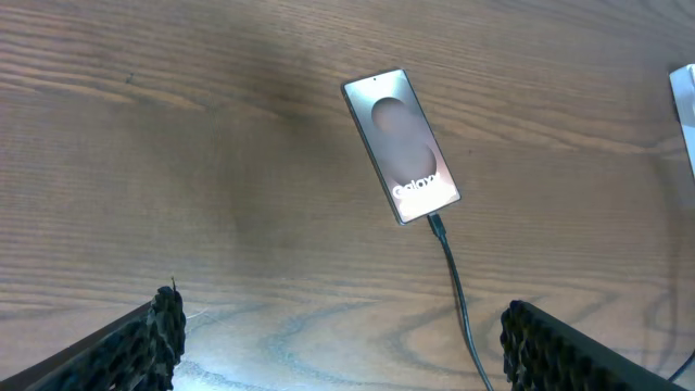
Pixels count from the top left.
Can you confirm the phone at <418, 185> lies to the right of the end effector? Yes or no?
Yes.
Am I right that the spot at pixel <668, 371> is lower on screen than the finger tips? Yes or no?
Yes.
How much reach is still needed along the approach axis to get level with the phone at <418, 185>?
Roughly 270 mm.
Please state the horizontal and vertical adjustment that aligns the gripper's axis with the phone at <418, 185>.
72 mm to the right; 82 mm down.
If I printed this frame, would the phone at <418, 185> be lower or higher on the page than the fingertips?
Higher.
